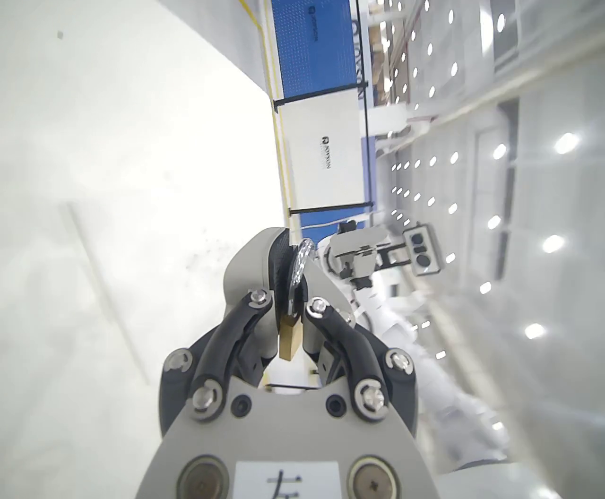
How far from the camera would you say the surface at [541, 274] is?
Close to 3.785 meters.

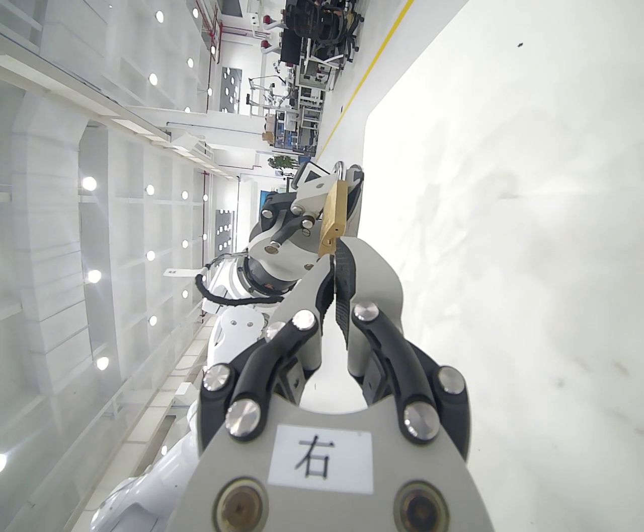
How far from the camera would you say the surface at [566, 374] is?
Close to 0.147 meters.

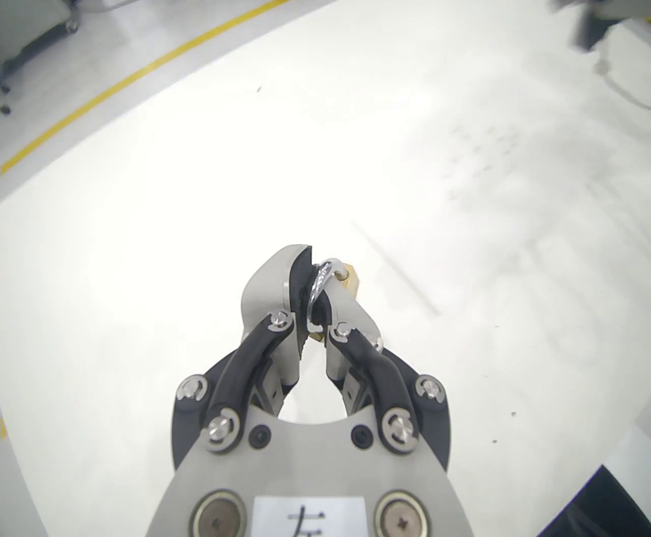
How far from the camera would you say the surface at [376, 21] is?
Close to 0.314 meters.

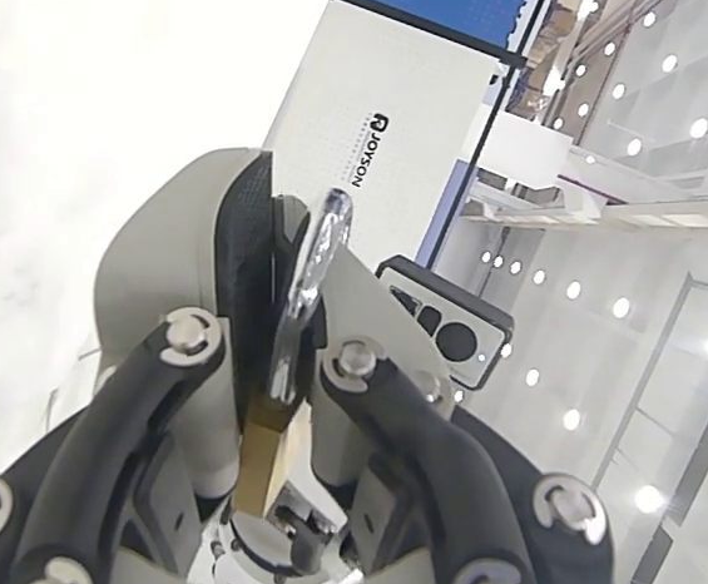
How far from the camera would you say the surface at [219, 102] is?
Close to 0.456 meters.

